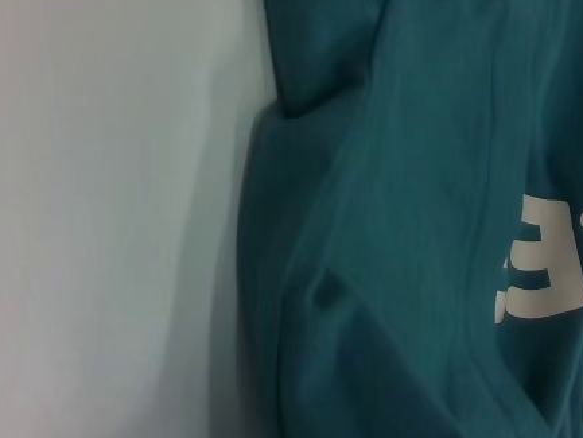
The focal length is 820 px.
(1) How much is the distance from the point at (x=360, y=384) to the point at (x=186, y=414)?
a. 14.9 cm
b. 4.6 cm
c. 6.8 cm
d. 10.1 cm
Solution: b
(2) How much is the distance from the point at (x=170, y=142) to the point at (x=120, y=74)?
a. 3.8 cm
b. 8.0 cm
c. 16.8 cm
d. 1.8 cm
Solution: d
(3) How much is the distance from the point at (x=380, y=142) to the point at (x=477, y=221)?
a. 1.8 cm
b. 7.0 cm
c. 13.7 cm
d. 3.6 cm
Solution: b
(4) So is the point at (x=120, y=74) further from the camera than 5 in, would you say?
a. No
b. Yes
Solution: b
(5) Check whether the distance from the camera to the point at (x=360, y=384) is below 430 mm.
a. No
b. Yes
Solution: b
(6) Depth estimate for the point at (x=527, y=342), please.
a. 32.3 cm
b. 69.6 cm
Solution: a
